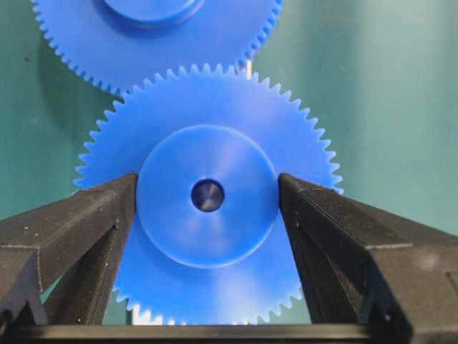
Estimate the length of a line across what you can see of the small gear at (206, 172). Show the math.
True size: about 9.5 cm
Edges: (169, 70), (259, 315)
Size in the image = sqrt((259 - 169)^2 + (315 - 70)^2) = 261 px
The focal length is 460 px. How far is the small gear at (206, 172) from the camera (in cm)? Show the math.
Distance = focal length * true size / size in the image = 460 * 9.5 / 261 = 16.7 cm
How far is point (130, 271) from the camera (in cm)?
16.6
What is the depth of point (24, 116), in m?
0.241
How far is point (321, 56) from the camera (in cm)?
22.7
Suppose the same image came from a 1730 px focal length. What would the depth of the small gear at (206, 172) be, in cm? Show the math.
Distance = focal length * true size / size in the image = 1730 * 9.5 / 261 = 63.0 cm
